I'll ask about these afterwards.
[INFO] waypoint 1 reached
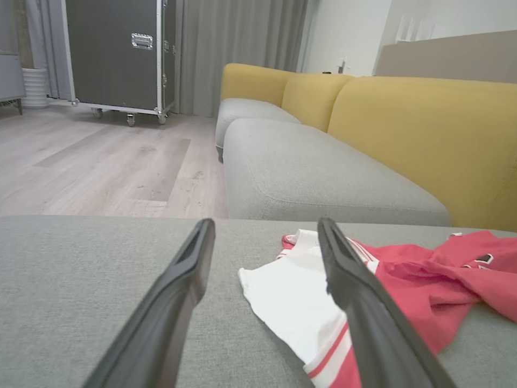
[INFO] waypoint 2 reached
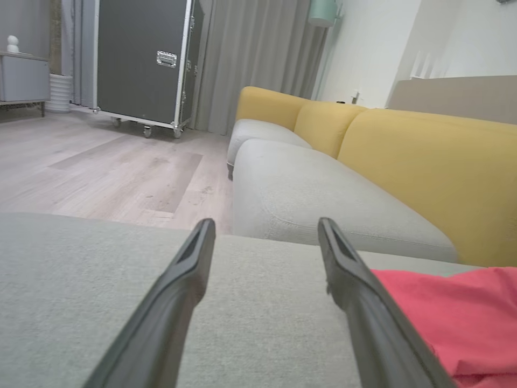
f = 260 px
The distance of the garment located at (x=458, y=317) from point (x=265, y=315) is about 0.18 meters.
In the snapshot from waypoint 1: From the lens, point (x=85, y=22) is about 1.99 meters away.
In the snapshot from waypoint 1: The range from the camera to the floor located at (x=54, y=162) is 1.40 meters.
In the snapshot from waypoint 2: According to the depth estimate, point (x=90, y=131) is 2.19 meters from the camera.
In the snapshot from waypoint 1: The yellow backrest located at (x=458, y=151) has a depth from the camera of 0.73 meters.
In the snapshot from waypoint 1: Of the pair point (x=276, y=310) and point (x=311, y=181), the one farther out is point (x=311, y=181).
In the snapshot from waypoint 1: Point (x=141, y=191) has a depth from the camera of 1.24 meters.
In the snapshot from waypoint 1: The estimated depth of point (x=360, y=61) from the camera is 1.88 meters.
